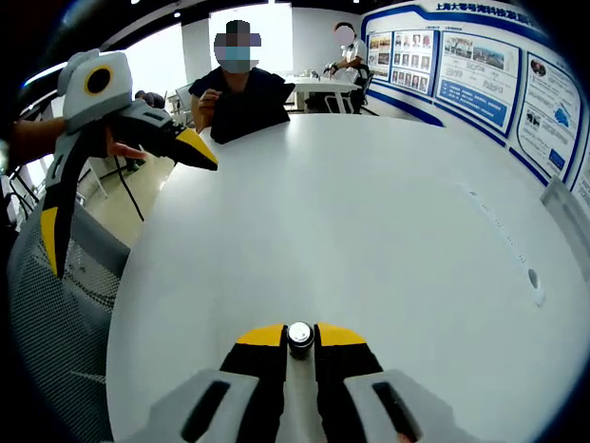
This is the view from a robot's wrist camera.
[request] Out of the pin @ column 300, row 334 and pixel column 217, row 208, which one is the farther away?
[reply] Pixel column 217, row 208, I'd say.
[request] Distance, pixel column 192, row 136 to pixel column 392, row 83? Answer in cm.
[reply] They're about 368.6 centimeters apart.
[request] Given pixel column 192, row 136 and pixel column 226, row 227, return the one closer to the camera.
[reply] Pixel column 192, row 136, by the look of it.
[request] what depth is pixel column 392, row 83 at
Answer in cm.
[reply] About 248.9 centimeters from the camera.
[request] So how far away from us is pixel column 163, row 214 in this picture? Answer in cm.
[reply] About 25.7 centimeters.
